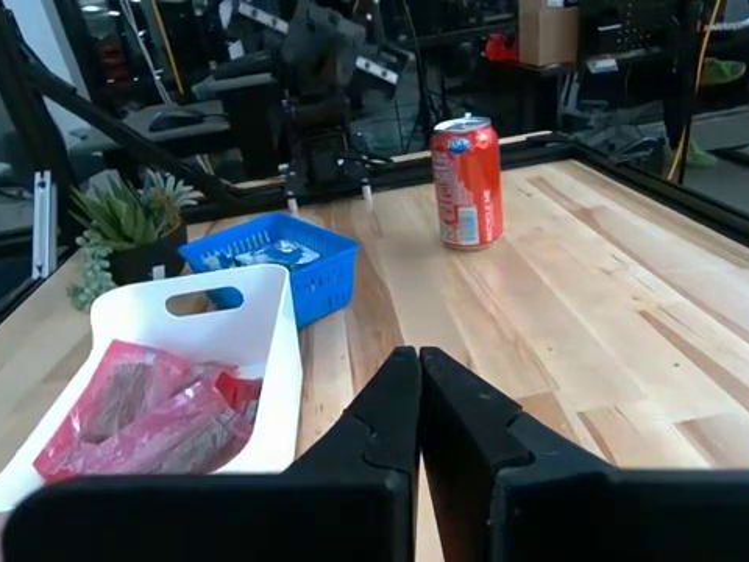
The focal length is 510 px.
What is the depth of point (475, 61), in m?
3.233
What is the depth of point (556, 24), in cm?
215.7
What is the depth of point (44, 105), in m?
0.646
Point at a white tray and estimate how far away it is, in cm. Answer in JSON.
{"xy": [245, 336], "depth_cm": 41.6}
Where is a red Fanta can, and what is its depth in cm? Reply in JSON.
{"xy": [464, 141], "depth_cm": 46.9}
